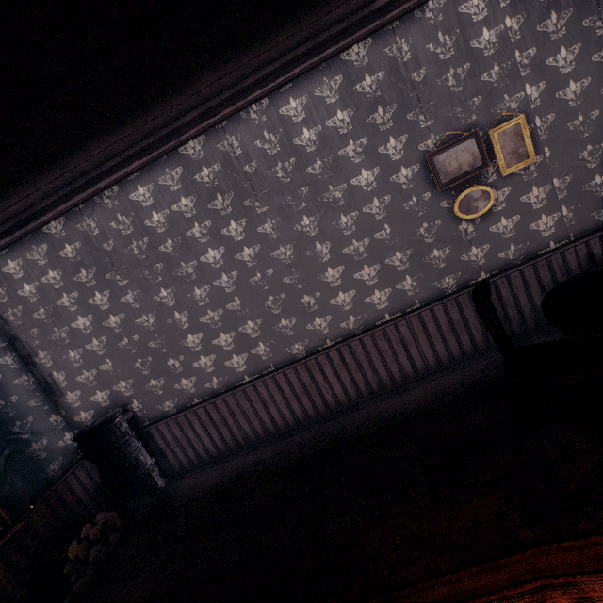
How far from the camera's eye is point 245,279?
3.72m

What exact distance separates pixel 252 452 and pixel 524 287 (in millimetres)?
3964

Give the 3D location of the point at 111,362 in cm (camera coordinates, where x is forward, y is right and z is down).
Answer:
(407, -256, 82)

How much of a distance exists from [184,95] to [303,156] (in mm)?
1305

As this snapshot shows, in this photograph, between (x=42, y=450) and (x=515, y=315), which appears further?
(x=42, y=450)

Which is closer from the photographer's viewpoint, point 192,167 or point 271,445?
point 192,167

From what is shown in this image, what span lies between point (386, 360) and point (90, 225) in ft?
13.2

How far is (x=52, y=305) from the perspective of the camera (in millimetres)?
3932

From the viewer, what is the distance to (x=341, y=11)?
9.34 feet

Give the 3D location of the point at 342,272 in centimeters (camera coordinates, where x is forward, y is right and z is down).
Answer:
(364, 49, -35)

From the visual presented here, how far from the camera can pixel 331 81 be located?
10.5 ft

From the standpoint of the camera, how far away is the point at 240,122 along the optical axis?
3.33 metres

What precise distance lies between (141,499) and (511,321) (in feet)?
17.7

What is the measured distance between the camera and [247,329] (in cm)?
387

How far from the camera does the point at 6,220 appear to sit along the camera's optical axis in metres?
3.58

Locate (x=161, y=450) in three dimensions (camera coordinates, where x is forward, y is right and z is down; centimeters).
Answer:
(430, -200, 213)

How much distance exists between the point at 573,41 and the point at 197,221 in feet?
14.2

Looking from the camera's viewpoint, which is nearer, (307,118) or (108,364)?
(307,118)

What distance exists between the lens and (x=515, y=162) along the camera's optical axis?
326 centimetres

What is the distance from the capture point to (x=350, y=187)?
3.42 m

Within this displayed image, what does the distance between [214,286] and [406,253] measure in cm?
237
